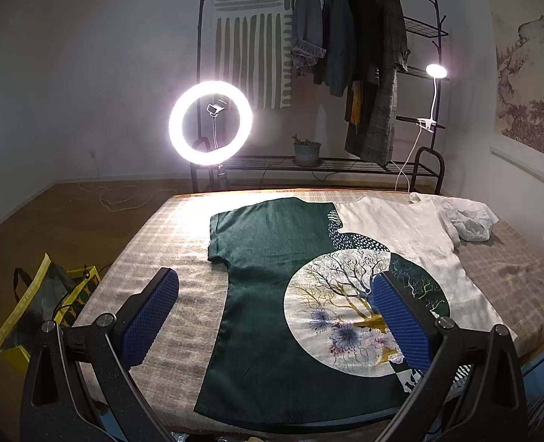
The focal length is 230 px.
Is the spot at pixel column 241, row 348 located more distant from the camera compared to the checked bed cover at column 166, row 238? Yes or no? No
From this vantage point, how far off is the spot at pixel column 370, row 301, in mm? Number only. 334
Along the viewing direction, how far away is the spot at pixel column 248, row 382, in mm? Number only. 234
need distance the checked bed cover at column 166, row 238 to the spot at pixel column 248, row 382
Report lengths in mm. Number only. 386
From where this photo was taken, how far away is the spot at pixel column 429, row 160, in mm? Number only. 1345
